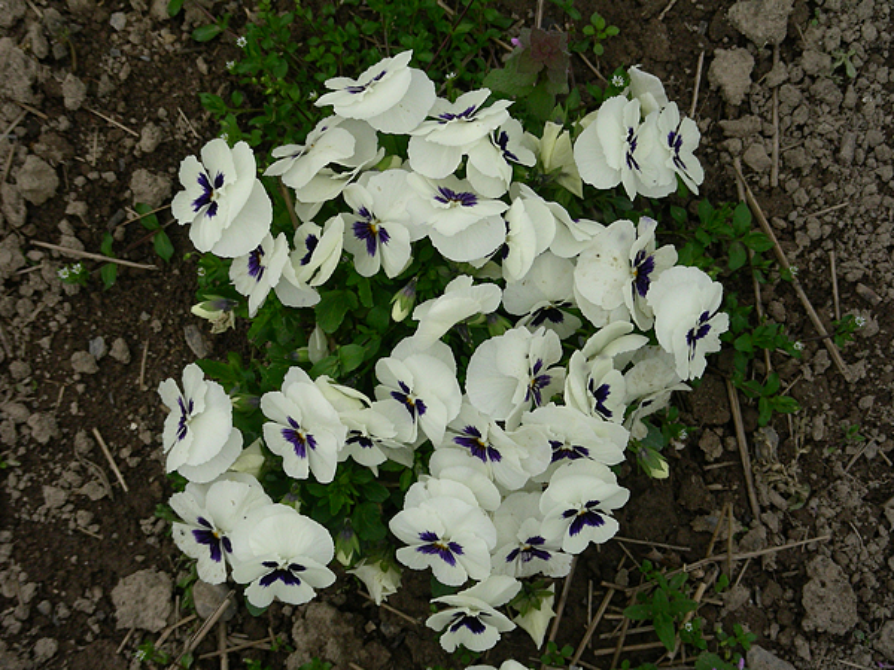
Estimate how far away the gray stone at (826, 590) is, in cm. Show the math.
Edge pixels: (829, 557), (829, 633)
Physical size ≈ 4.4 cm
Size in the image = 633 − 557 = 76 px
Focal length ≈ 1010 px
Distance from the camera = focal length × physical size / size in the image = 1010 × 4.4 / 76 = 58.5 cm
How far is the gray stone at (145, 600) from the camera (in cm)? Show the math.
Edge pixels: (151, 568), (151, 632)
Physical size ≈ 3.7 cm
Size in the image = 632 − 568 = 64 px
Distance from the camera = focal length × physical size / size in the image = 1010 × 3.7 / 64 = 58.4 cm
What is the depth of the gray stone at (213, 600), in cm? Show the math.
Edge pixels: (193, 602), (237, 602)
Physical size ≈ 2.5 cm
Size in the image = 237 − 193 = 44 px
Distance from the camera = focal length × physical size / size in the image = 1010 × 2.5 / 44 = 57.4 cm
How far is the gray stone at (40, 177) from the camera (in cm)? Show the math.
Edge pixels: (18, 169), (56, 193)
Physical size ≈ 2.7 cm
Size in the image = √((56 − 18)² + (193 − 169)²) = 45 px
Distance from the camera = focal length × physical size / size in the image = 1010 × 2.7 / 45 = 60.6 cm
